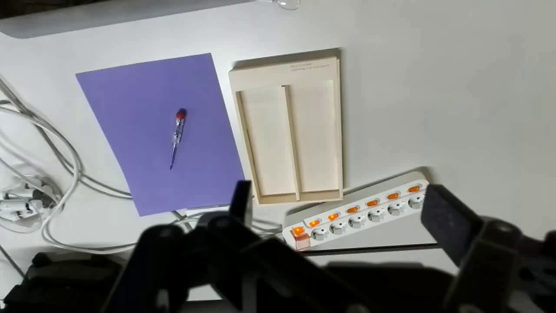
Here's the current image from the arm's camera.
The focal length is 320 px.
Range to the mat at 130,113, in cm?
62 cm
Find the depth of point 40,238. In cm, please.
80 cm
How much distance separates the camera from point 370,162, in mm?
638 mm
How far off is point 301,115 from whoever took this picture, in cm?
59 cm
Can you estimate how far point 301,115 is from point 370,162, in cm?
17 cm
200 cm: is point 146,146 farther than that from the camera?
no
